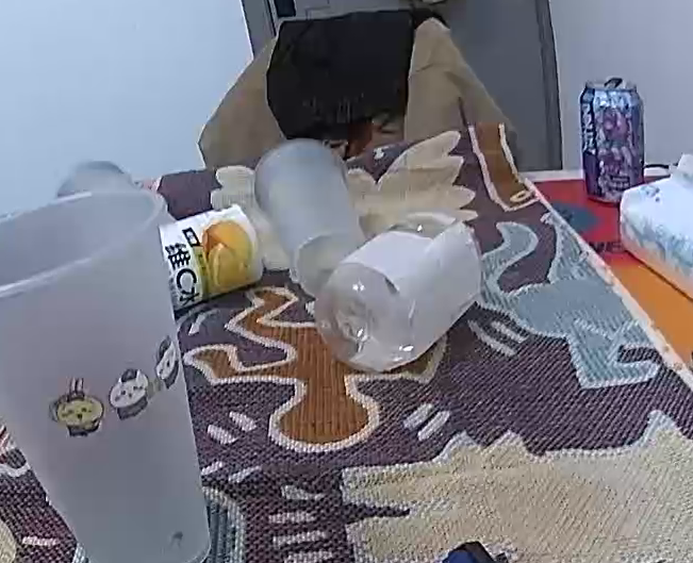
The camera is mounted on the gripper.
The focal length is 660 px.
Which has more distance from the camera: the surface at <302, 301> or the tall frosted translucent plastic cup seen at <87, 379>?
The more distant is the surface at <302, 301>.
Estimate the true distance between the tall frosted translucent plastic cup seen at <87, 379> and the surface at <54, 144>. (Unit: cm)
approx 189 cm
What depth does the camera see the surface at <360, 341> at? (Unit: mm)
Somewhere near 372 mm.
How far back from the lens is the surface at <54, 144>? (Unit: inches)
72 in.
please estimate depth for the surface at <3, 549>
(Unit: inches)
I'd say 10 in.
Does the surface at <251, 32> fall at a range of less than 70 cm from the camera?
no
